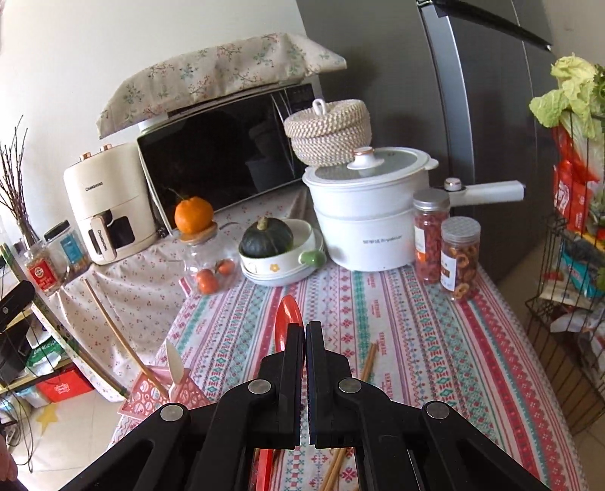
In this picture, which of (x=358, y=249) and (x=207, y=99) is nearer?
(x=358, y=249)

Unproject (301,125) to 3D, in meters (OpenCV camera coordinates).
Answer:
(-0.004, -0.236, 0.479)

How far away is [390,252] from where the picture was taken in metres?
0.462

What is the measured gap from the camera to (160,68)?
0.461m

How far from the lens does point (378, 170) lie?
443 mm

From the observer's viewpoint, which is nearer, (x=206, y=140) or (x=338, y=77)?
(x=206, y=140)

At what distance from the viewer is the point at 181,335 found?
0.473m

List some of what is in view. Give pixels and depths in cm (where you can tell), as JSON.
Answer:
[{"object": "long wooden chopstick", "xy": [114, 329], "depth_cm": 27.5}, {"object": "red plastic spoon", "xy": [288, 315]}, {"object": "white spoon", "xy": [175, 361], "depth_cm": 24.8}, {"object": "white lidded pot", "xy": [371, 223], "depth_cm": 43.7}, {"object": "dark green squash", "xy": [267, 239], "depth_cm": 51.7}]

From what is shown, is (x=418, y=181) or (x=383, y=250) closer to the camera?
(x=418, y=181)

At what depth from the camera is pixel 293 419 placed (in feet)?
0.231

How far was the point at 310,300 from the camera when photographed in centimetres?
48.7

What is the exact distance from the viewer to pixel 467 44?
39.6 centimetres

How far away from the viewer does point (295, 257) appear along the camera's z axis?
503 mm

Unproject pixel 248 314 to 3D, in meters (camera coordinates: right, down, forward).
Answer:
(-0.099, 0.109, 0.489)

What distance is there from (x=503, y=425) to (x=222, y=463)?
1.008 feet

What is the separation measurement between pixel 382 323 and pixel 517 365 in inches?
8.33

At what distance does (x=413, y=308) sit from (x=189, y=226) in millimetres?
442

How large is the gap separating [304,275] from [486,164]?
1.642ft
